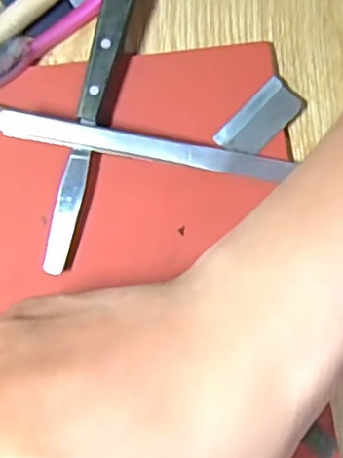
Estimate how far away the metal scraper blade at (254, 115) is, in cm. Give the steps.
Endpoints: (225, 149), (288, 85)
True span ≈ 3.8 cm
Span in pixels = √((288 − 225)² + (149 − 85)²) = 90 px
Focal length ≈ 630 px
Depth = focal length × true span ÷ span in pixels = 630 × 3.8 ÷ 90 = 26.6 cm
